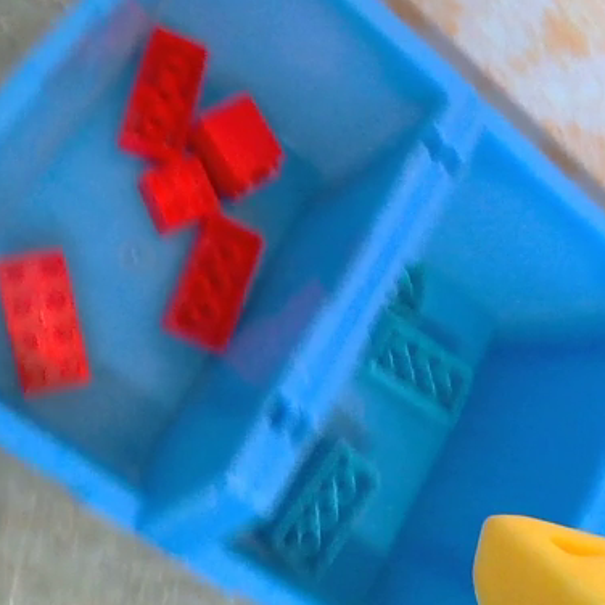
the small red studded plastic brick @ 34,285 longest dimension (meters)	0.06
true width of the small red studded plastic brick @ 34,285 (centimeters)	3
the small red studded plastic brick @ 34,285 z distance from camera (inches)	12
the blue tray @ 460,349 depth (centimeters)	40
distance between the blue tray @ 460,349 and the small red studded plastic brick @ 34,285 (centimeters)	26
